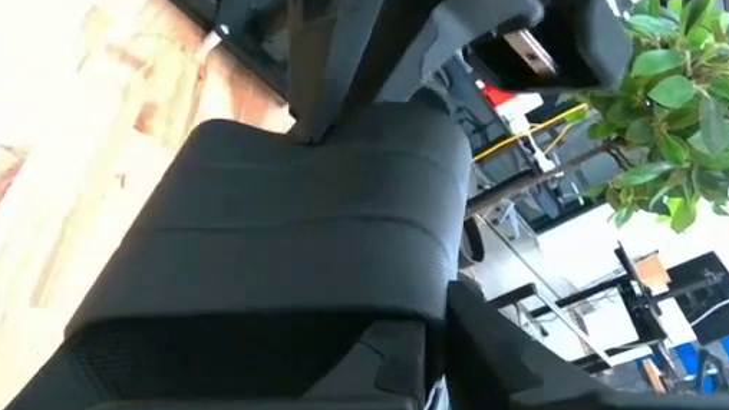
Q1. Tell which is farther away: the spot at 78,258 or the spot at 561,6.
A1. The spot at 78,258.

Q2. Tell which is farther away: the spot at 210,326 or the spot at 564,5.
A2. The spot at 564,5.

Q3. Tell which is farther away: the spot at 388,7 or the spot at 151,132.
A3. The spot at 151,132.

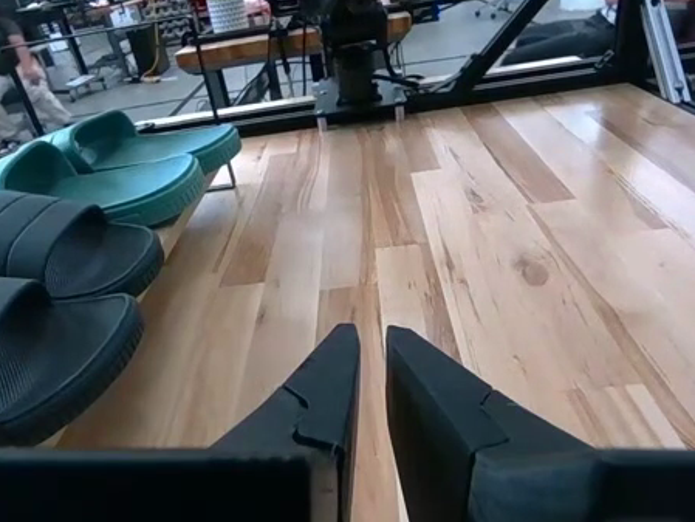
Q4. Tell which is farther away: the spot at 270,228 or the spot at 184,200.
A4. The spot at 270,228.

Q5. Tell which is farther away: the spot at 678,149 or the spot at 369,243.
A5. The spot at 678,149.

Q6. Tell which is farther away: the spot at 463,245 or the spot at 561,366.
A6. The spot at 463,245.

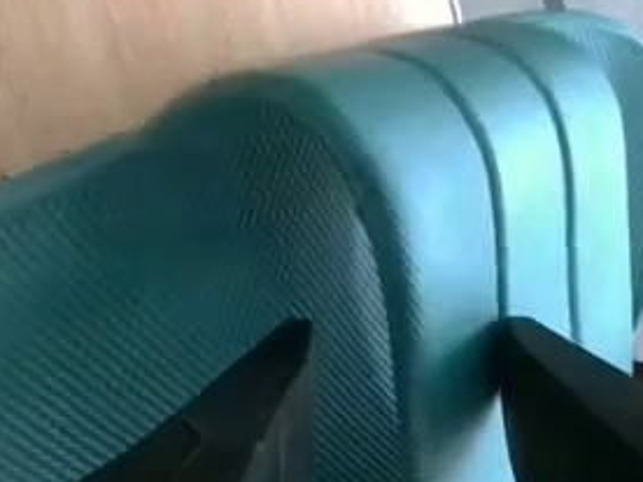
Q7. Tell which is farther away: the spot at 192,50 or the spot at 492,140.
A7. The spot at 192,50.

Q8. Tell which is farther away: the spot at 422,357 or the spot at 94,105.
A8. The spot at 94,105.

Q9. Tell which is farther away: the spot at 532,478 or the spot at 131,259.
A9. The spot at 131,259.

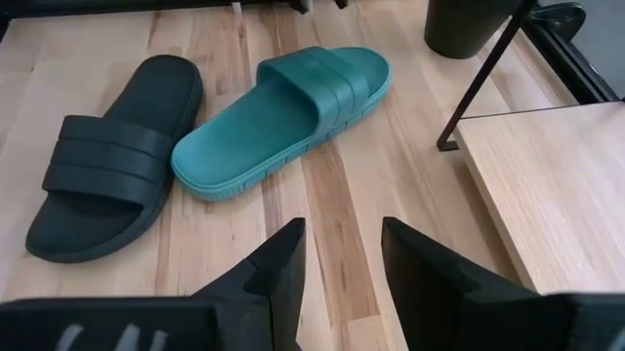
Q10. Tell which is farther away: the spot at 27,255 or the spot at 209,336.
A10. The spot at 27,255.

Q11. Tell which is farther away: the spot at 136,23 or the spot at 594,163.
A11. The spot at 136,23.

Q12. Tell which is farther away: the spot at 535,202 or the spot at 8,21.
A12. The spot at 8,21.

